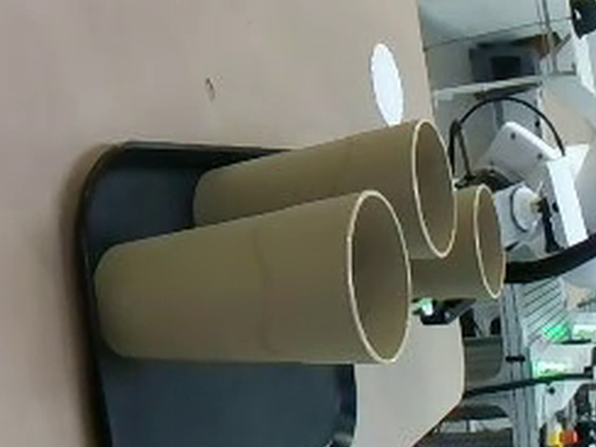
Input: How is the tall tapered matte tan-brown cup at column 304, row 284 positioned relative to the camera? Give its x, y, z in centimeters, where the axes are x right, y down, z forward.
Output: (0.1, 3.0, 40.9)
